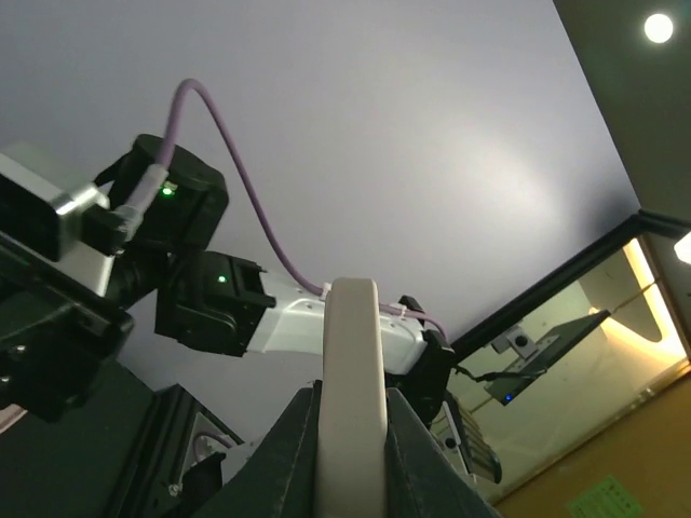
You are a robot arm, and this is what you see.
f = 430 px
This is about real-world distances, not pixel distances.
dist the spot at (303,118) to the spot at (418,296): 38 centimeters
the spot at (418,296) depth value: 80 centimeters
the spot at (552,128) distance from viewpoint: 75 centimeters
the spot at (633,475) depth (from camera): 268 centimeters
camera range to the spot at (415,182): 74 centimeters
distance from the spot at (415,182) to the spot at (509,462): 292 centimeters
